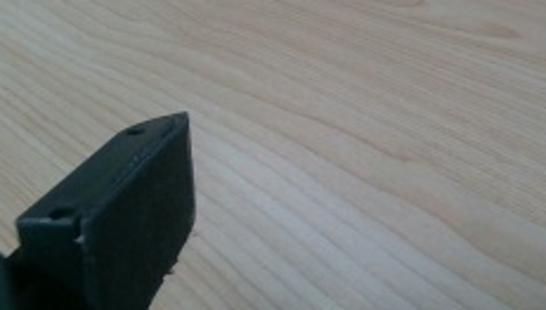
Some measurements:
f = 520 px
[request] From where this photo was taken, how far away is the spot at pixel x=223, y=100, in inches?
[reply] 8.5
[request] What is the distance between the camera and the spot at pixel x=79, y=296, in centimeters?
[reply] 7.0
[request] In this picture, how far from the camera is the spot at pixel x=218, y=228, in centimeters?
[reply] 17.4
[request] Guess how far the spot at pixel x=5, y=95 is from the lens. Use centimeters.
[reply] 23.5
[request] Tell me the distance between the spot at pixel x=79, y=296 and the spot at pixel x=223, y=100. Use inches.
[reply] 6.0
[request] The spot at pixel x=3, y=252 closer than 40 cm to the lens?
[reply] yes
